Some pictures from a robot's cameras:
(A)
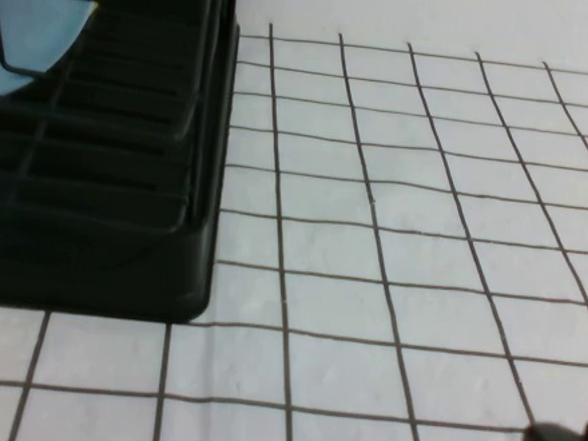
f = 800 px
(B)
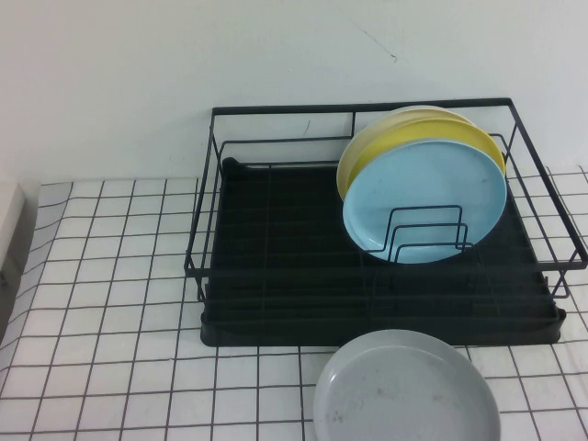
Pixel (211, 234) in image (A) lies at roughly 40.1cm from the camera.
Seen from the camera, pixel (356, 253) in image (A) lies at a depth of 42.7cm.
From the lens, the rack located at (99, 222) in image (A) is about 35.8cm away.
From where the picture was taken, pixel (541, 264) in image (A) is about 45.1cm away.
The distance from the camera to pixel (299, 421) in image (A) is 33.5cm.
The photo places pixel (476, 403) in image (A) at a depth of 36.4cm.
